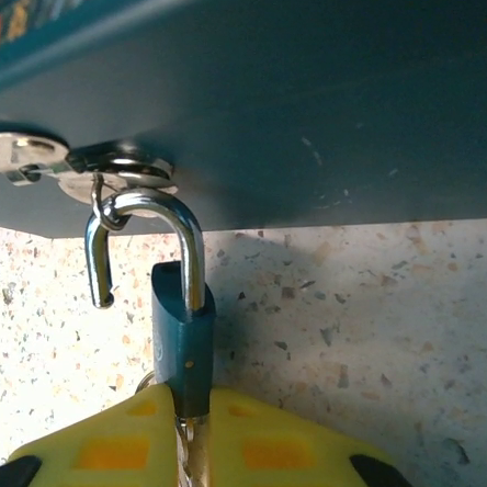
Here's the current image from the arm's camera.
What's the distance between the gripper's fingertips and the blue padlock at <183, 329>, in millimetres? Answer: 24
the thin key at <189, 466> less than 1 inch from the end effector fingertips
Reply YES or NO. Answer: YES
